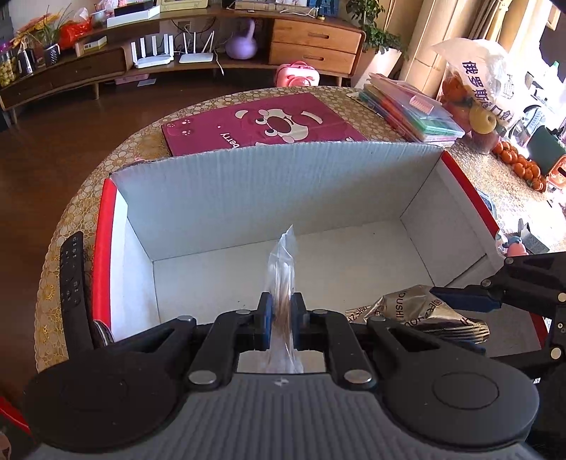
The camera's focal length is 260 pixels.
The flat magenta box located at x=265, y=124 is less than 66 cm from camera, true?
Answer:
yes
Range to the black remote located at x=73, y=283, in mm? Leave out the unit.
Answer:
180
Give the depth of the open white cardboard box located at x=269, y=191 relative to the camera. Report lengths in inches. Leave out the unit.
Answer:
7.8
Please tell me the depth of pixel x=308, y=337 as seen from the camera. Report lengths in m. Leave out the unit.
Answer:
0.092
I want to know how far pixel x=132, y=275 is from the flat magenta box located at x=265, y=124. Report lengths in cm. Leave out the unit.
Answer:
26.4
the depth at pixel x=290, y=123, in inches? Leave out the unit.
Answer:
13.5
